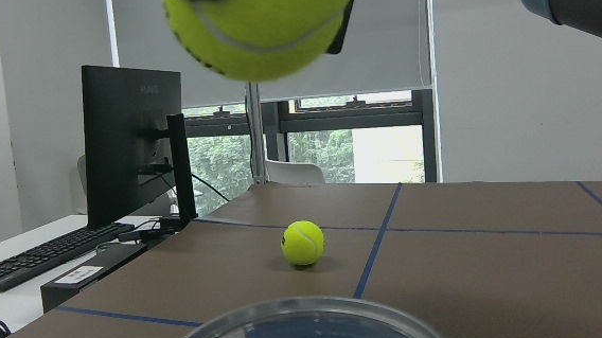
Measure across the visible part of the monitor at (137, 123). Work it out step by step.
True span ≈ 31.2 cm
Endpoints: (135, 69), (141, 207)
Apparent span = sqrt((141 - 135)^2 + (207 - 69)^2) = 138 px
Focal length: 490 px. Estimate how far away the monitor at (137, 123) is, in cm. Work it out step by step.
Distance = focal length * true span / apparent span = 490 * 31.2 / 138 = 110.8 cm
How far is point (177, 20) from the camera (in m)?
0.198
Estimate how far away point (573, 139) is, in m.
2.159
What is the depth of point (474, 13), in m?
2.228
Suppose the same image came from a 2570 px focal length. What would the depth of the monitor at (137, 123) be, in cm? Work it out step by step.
Distance = focal length * true span / apparent span = 2570 * 31.2 / 138 = 581.0 cm
